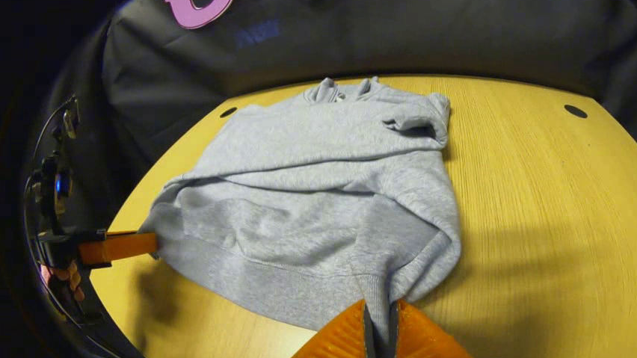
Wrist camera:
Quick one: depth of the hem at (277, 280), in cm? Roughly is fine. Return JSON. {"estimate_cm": 19}
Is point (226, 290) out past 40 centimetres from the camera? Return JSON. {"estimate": false}
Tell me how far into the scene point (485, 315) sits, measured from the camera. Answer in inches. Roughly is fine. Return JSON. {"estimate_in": 4}
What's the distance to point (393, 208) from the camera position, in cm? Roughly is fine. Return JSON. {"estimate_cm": 20}
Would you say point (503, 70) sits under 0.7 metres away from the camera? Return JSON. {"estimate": true}
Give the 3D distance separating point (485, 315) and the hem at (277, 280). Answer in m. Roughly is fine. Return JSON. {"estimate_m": 0.17}
